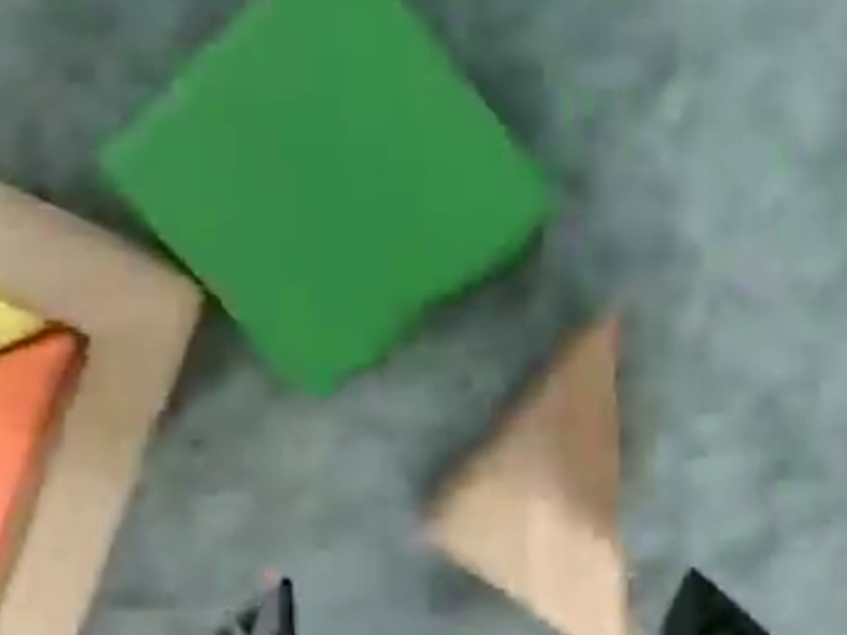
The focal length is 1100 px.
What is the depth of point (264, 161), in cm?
11.5
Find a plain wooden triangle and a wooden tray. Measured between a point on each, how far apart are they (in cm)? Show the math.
Plain wooden triangle: pixel (551, 502), depth ≈ 12.8 cm
Wooden tray: pixel (103, 417), depth ≈ 12.6 cm
Gap across the image ≈ 5.2 cm
Depth gap = 12.8 − 12.6 = 0.2 cm
Total distance = √(gap across the image² + depth gap²) = √(5.2² + 0.2²) = 5.2 cm
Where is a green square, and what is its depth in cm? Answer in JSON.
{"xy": [324, 149], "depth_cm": 11.4}
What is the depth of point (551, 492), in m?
0.128
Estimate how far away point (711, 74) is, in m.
0.118
